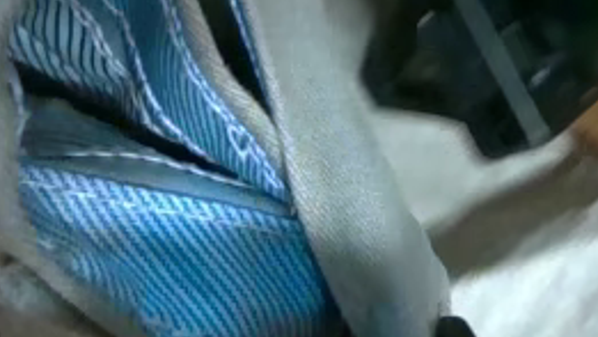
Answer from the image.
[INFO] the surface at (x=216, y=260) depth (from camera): 3.7 inches
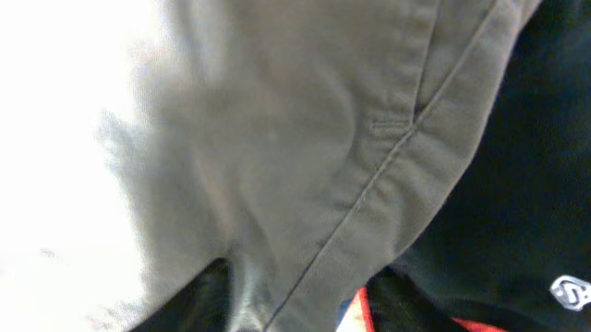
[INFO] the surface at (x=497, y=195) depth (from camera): 5.5 inches
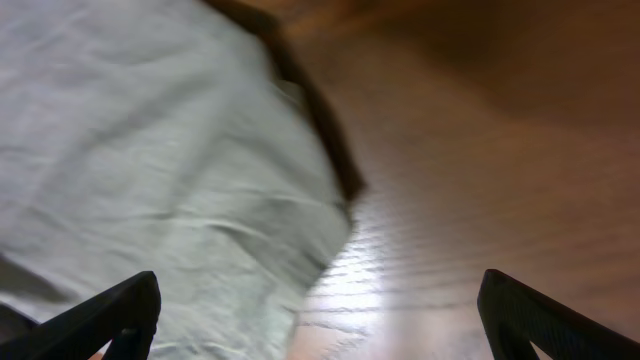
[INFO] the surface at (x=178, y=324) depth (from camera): 9.5 inches
